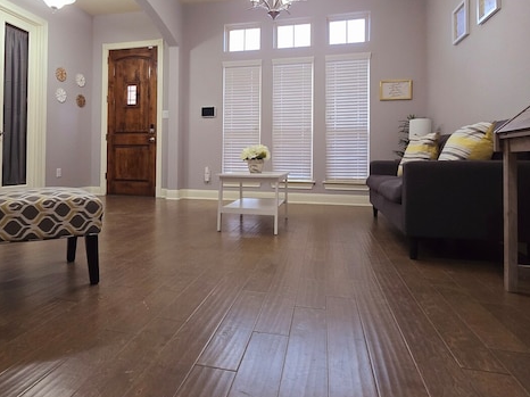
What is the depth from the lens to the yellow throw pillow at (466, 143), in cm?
240.6
